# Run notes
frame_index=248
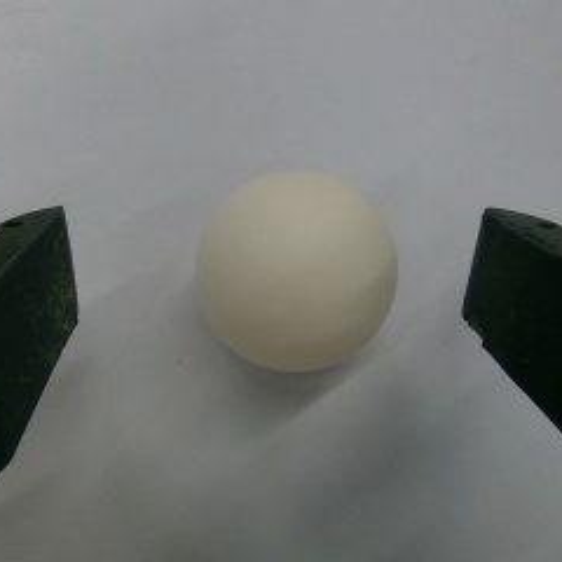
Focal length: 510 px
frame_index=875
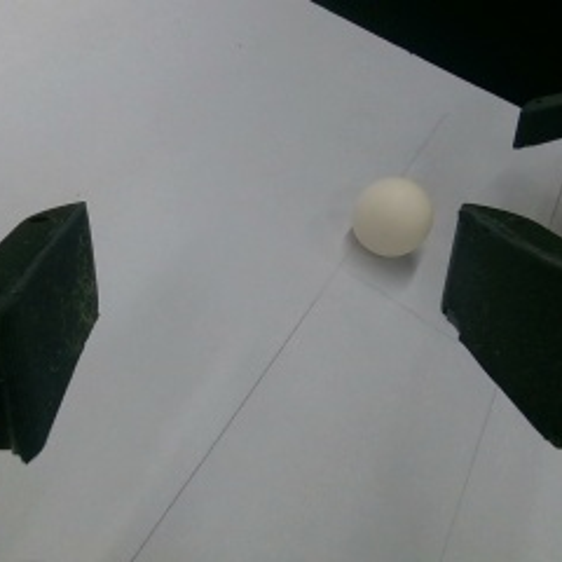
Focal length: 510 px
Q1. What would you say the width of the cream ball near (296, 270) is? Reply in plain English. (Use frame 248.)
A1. About 0.037 m across.

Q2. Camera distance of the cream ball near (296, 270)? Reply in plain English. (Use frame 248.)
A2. Around 0.086 m.

